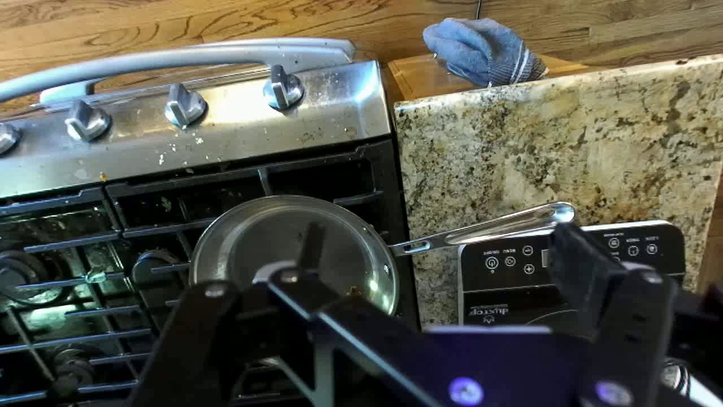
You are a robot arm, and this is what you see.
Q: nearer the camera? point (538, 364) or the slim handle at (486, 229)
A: Point (538, 364)
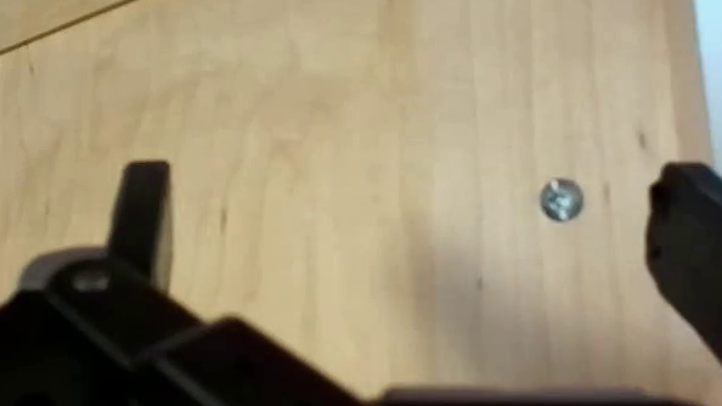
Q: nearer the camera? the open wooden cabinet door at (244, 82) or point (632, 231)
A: Point (632, 231)
